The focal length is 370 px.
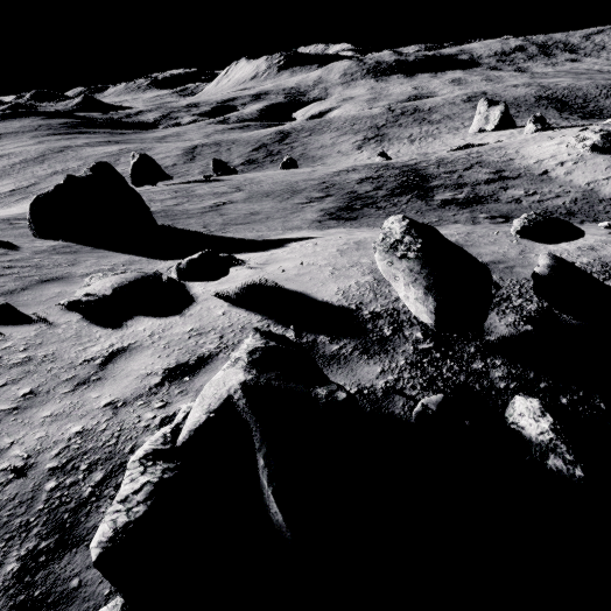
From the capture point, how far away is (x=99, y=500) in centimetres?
246

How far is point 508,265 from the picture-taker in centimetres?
684

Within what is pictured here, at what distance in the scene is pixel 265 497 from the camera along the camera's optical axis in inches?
78.6

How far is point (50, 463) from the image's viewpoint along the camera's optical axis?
2.75 metres

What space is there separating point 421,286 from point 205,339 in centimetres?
255

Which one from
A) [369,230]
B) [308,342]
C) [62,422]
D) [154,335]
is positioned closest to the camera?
[62,422]

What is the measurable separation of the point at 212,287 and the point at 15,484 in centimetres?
411

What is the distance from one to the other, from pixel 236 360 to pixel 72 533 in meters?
1.46

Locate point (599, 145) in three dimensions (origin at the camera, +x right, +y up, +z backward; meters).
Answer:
(18.83, 10.18, -24.40)

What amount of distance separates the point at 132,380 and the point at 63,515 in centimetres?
148

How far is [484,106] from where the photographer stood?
59647mm

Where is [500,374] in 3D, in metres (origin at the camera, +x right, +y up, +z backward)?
(1.82, -0.65, -3.43)

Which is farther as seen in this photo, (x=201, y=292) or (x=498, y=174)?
(x=498, y=174)

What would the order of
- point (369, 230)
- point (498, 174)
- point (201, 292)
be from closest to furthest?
point (201, 292) < point (369, 230) < point (498, 174)

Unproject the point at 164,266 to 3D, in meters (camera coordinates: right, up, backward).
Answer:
(-3.09, 0.84, -8.32)

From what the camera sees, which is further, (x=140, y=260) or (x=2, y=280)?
(x=140, y=260)

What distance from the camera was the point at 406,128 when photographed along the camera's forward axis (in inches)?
2904

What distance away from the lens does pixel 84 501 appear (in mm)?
2452

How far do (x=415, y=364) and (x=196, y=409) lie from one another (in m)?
2.19

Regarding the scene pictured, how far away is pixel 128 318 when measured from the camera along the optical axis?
5388mm

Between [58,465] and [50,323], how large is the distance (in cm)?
316

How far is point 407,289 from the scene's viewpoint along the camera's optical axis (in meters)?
4.10

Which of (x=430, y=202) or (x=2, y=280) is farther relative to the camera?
(x=430, y=202)
